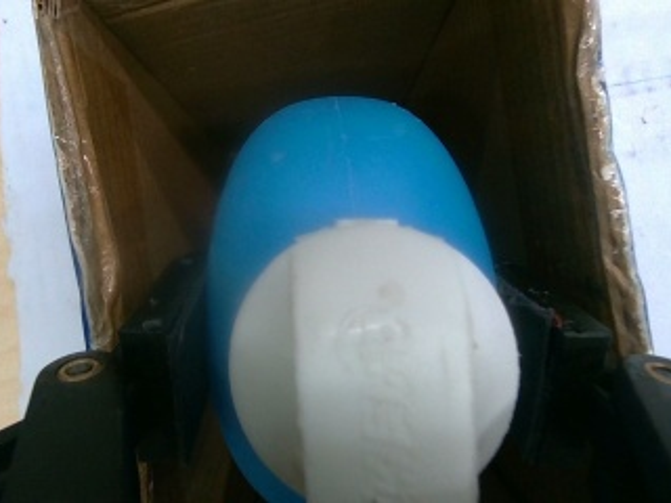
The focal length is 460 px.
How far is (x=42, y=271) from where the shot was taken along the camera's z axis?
9.71 inches

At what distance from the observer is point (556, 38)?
0.088 metres

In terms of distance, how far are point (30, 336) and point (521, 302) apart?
0.882ft

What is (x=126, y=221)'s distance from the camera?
9.5 centimetres

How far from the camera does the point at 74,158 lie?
8.1cm

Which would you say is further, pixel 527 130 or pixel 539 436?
pixel 527 130

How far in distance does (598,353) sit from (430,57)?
0.117 meters

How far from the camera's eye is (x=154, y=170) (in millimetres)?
117

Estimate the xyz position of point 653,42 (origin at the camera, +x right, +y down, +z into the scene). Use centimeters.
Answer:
(16.6, -11.0, 25.3)

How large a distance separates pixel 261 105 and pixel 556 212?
110 mm

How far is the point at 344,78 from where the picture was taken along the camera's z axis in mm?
159

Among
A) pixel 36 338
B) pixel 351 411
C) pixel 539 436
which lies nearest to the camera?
pixel 351 411

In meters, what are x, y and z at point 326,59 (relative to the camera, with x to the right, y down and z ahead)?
(-0.003, -0.061, 0.144)

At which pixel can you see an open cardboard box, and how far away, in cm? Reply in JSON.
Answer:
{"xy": [164, 126], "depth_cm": 13.2}

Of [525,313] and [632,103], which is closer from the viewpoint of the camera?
[525,313]

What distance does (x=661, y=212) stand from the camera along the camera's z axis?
0.250 metres

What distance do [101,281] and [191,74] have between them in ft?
0.255

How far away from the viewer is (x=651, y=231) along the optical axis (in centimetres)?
24.9
